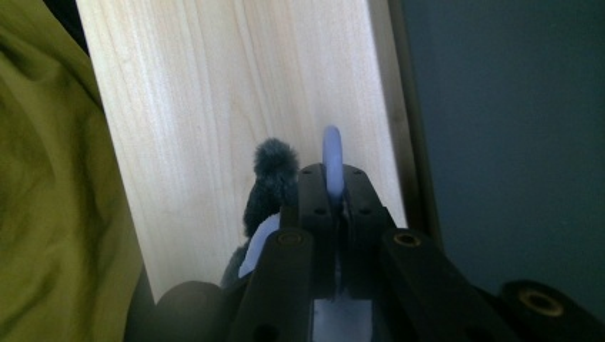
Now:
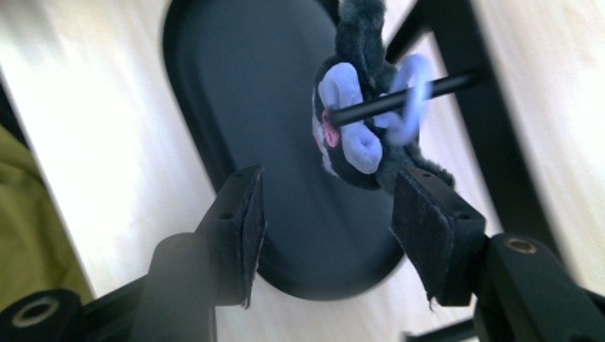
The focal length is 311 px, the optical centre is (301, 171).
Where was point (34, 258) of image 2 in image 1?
[66, 201]
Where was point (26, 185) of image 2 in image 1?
[64, 88]
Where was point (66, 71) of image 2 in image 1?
out of view
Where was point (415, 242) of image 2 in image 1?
on the gripper
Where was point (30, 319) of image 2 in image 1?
on the gripper
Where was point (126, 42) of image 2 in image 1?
out of view
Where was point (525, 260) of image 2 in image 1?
on the gripper
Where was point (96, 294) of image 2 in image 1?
[155, 282]
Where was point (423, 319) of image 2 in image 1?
out of view
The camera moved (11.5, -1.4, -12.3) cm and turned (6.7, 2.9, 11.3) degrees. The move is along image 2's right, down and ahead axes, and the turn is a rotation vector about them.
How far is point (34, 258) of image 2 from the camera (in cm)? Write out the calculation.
In image 1: (66, 201)
Lens distortion: small
With the camera's turn undone = (66, 201) rotated by (-6.7, -2.9, -11.3) degrees = (48, 291)
Shift in y = 291 - 258 = 33 px
Pixels from centre = 291 - 171 = 120 px
Depth = (focal length * move down - pixels from centre * move ahead) / shift = (311 * (-1.4) - 120 * (-12.3)) / 33 = (-435.4 - (-1476)) / 33 = 1040.6 / 33 = 31.5 cm
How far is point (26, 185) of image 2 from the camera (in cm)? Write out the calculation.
In image 1: (64, 88)
Lens distortion: small
With the camera's turn undone = (64, 88) rotated by (-6.7, -2.9, -11.3) degrees = (34, 173)
Shift in y = 173 - 185 = -12 px
Pixels from centre = 173 - 171 = 2 px
Depth = (focal length * move down - pixels from centre * move ahead) / shift = (311 * (-1.4) - 2 * (-12.3)) / (-12) = (-435.4 - (-24.6)) / (-12) = -410.8 / (-12) = 34.2 cm
